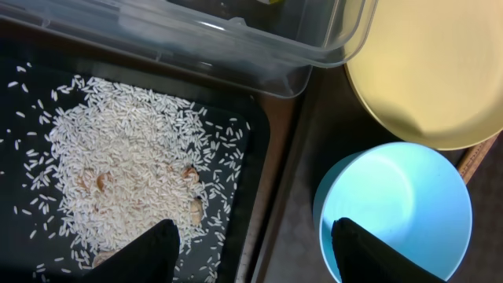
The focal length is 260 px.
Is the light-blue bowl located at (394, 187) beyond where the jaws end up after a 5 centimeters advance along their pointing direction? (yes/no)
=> yes
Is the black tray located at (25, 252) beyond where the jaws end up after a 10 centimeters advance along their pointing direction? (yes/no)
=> no
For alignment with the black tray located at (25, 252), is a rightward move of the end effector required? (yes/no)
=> no
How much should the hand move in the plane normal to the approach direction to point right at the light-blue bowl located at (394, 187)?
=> It's 12.6 centimeters to the right and 6.4 centimeters down.
